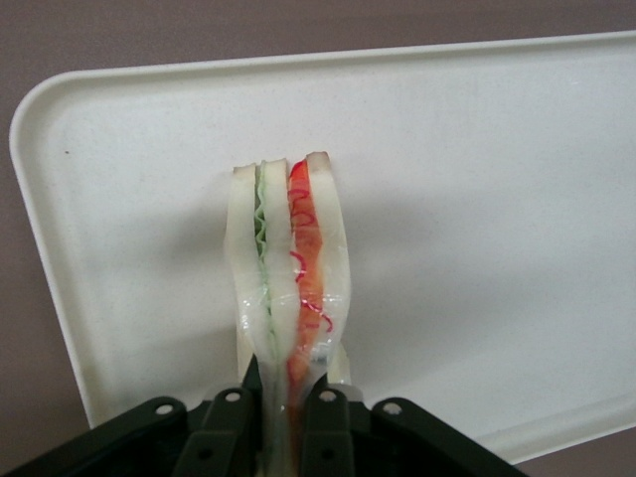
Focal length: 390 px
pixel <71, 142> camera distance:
177mm
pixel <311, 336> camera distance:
138mm
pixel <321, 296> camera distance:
143mm
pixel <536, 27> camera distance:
217mm
